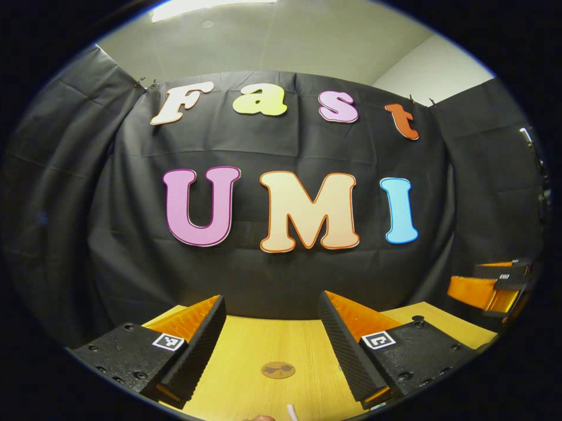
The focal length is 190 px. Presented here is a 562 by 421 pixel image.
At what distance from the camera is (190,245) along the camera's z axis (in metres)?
0.573

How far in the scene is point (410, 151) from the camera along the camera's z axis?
25.19 inches

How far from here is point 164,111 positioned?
60.3cm

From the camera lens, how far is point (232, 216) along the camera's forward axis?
0.586 meters

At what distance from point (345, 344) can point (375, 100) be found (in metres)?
0.976

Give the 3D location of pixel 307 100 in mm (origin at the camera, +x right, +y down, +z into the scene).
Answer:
(111, -507, 632)

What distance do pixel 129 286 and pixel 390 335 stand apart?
888 millimetres

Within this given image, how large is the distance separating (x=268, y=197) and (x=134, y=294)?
0.738m

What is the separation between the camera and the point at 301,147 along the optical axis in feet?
2.024

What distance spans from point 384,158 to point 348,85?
0.439 meters

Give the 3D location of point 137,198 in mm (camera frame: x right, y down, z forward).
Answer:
(-549, -56, 568)

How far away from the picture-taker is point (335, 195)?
609 mm

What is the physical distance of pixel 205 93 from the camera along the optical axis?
2.006ft

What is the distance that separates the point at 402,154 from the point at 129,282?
51.20 inches

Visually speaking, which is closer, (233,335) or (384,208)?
(233,335)

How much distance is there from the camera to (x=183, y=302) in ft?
1.850

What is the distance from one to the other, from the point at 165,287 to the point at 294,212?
1.928 ft

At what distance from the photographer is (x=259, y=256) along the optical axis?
58.5 cm

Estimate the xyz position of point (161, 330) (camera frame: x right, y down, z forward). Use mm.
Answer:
(-68, 79, 70)

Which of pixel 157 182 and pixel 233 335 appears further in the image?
pixel 157 182

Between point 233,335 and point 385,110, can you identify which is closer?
point 233,335
